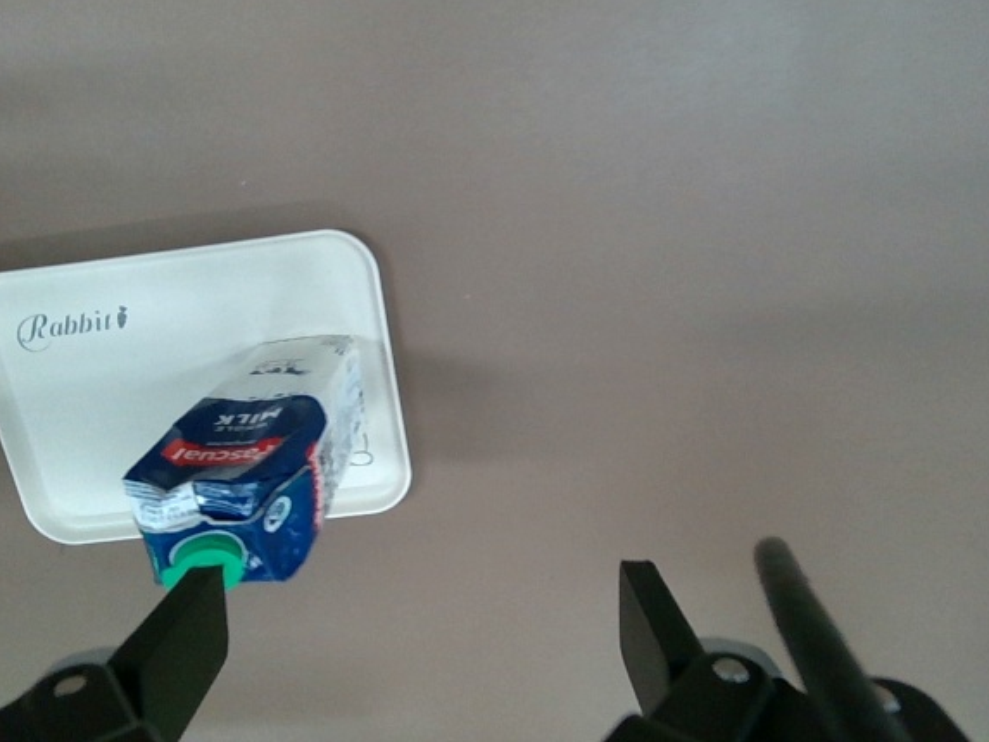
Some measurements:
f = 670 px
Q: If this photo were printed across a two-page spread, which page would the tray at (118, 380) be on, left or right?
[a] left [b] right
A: a
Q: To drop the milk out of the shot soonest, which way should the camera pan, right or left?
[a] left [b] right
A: b
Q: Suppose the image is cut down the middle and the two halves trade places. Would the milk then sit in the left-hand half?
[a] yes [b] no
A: b
